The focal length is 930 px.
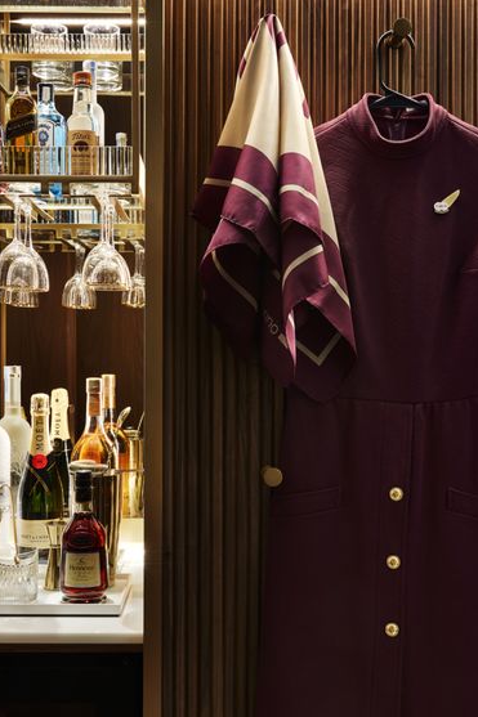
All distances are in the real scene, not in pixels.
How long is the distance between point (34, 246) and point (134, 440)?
47cm

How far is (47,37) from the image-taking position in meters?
1.92

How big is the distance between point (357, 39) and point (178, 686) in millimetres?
1323

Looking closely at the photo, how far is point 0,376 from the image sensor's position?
2.00 metres

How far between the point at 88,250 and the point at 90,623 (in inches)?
31.2

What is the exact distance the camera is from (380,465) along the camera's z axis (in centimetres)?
173

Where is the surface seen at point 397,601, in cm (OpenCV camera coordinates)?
(29, 45, 171)

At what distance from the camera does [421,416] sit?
1736mm

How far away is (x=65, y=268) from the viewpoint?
2013mm

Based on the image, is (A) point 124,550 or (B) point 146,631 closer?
(B) point 146,631

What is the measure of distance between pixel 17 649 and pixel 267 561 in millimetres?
487

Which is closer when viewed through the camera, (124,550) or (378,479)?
(378,479)

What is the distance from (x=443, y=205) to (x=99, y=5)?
2.55ft

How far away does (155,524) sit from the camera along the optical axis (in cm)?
166

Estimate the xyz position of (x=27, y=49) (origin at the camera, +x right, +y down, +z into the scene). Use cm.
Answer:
(-44, -64, 193)

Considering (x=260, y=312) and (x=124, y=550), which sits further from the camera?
(x=124, y=550)

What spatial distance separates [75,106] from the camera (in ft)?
5.84

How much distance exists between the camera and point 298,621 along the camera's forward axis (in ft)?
5.65

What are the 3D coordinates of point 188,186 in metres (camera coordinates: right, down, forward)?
(-0.10, -0.34, 1.84)

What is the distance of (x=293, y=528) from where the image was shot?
5.71ft

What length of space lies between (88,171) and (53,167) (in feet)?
0.22
